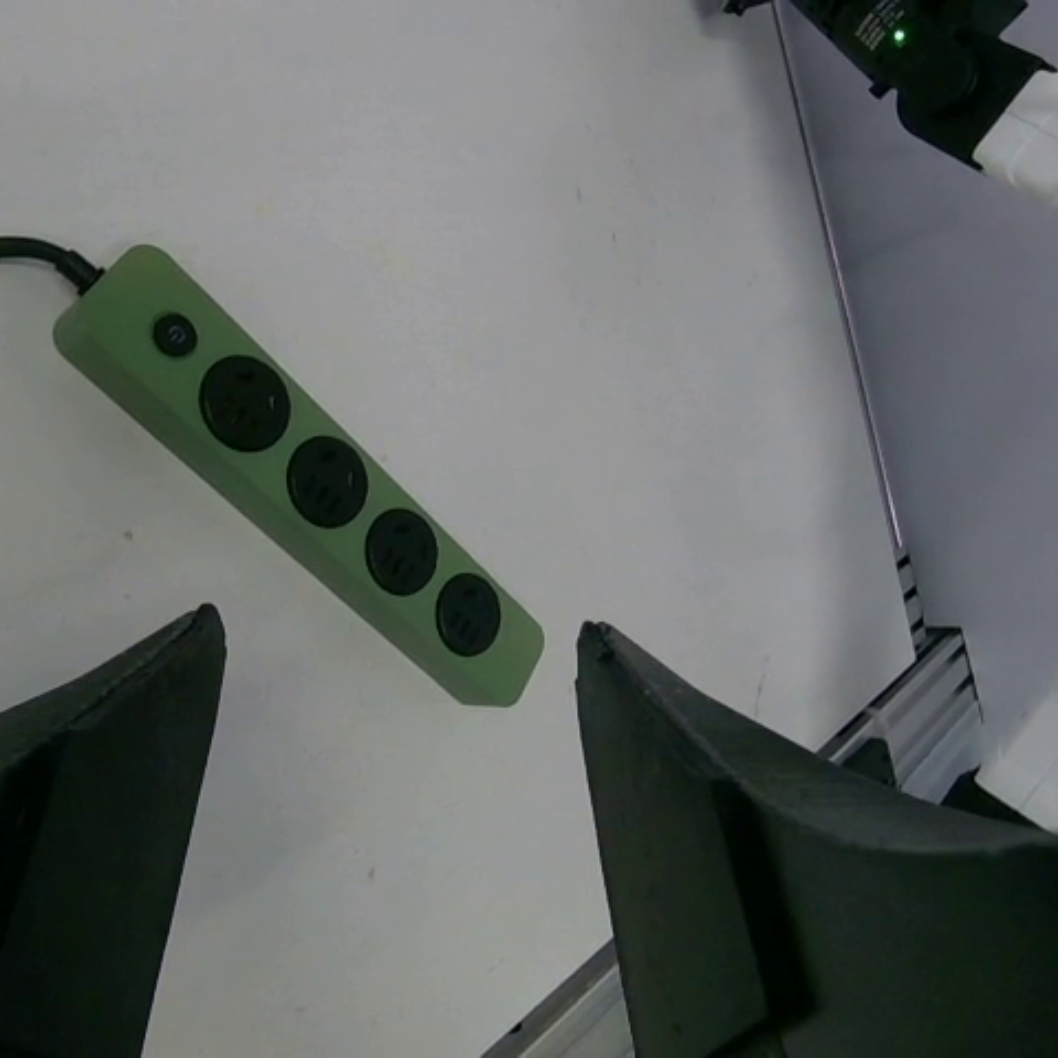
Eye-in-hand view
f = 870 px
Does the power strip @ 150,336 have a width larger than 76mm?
No
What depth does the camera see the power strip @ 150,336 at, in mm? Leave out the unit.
306
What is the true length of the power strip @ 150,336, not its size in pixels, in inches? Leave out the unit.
9.7
